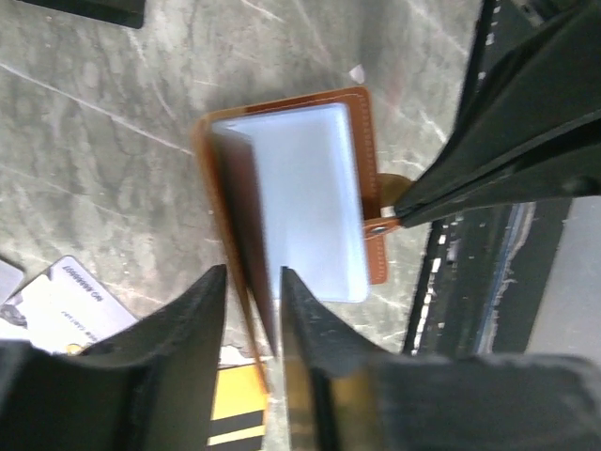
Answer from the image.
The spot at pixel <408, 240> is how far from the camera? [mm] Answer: 270 mm
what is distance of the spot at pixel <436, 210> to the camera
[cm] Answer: 16.8 cm
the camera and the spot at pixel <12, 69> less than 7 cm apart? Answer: No
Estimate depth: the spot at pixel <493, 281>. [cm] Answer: 31.0 cm
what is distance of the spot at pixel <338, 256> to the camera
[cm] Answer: 19.0 cm
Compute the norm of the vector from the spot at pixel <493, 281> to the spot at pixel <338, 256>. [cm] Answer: 17.6 cm
